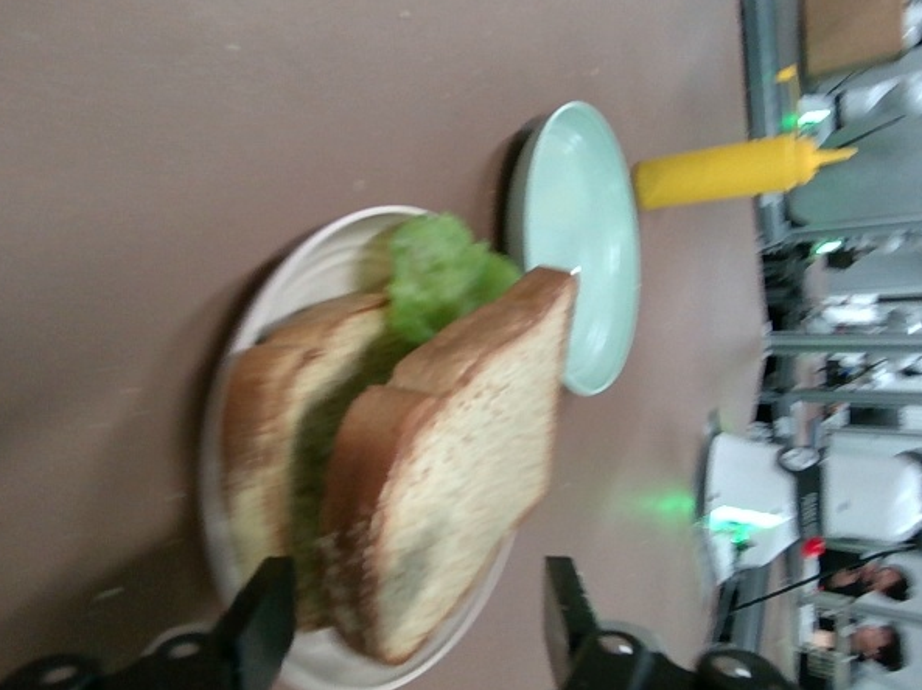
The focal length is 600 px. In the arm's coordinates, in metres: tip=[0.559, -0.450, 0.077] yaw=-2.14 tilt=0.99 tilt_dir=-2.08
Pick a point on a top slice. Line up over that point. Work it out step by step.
Top slice: at (453, 480)
Where the gripper would land: (391, 574)
Offset right in the image ≈ 0.029 m
Offset up in the image ≈ 0.021 m
Image right, in the arm's axes = (cos(yaw), sin(yaw)) = (cos(-2.14), sin(-2.14)) = (-0.539, -0.842)
Image up, in the arm's axes = (-sin(yaw), cos(yaw)) = (0.842, -0.539)
Move = offset right * image right + offset up * image up = 0.029 * (-0.539, -0.842) + 0.021 * (0.842, -0.539) = (0.002, -0.036) m
Target = tip + move = (0.559, -0.450) + (0.002, -0.036) = (0.561, -0.486) m
Length of the move = sqrt(0.002^2 + (-0.036)^2) = 0.036 m
Lined up already (within 0.02 m)? 0.036 >= 0.02, so no
